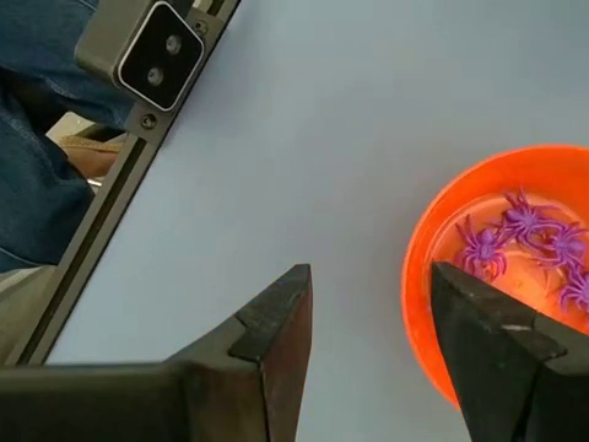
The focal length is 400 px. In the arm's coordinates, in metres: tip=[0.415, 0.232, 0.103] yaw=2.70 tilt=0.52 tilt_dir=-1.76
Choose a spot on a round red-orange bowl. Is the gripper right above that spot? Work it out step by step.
Round red-orange bowl: at (555, 270)
Going straight down, the gripper lands at: (378, 284)
Error right in the image ≈ 0.086 m
Error up in the image ≈ 0.007 m
Image right, in the arm's axes = (cos(yaw), sin(yaw)) = (cos(2.70), sin(2.70)) = (-0.904, 0.427)
Image up, in the arm's axes = (-sin(yaw), cos(yaw)) = (-0.427, -0.904)
Move = error right × image right + error up × image up = 0.086 × (-0.904, 0.427) + 0.007 × (-0.427, -0.904) = (-0.081, 0.030) m
New position = tip + move = (0.415, 0.232) + (-0.081, 0.030) = (0.334, 0.262) m
Length of the move = √((-0.081)² + 0.030²) = 0.086 m
Lined up (within 0.02 m)? 0.086 ≥ 0.02, so no
